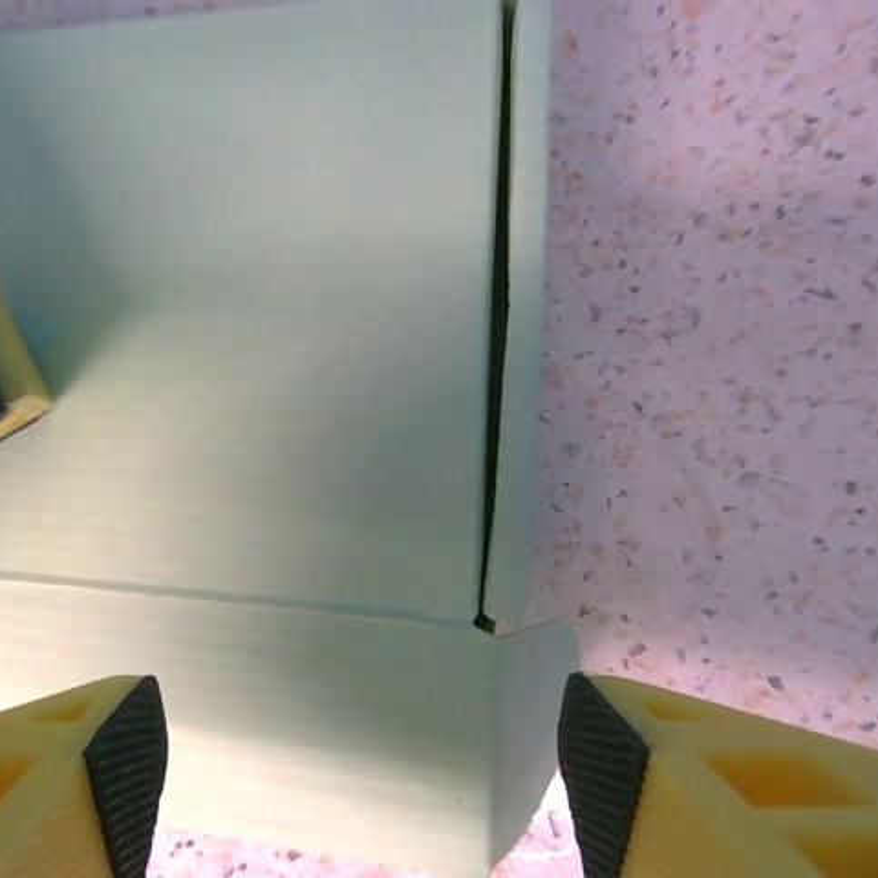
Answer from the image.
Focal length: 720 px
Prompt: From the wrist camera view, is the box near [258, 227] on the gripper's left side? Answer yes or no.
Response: Yes

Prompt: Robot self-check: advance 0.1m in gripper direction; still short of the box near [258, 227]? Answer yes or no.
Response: No

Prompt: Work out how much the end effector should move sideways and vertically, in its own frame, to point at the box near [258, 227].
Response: Left by 0.018m, up by 0.052m

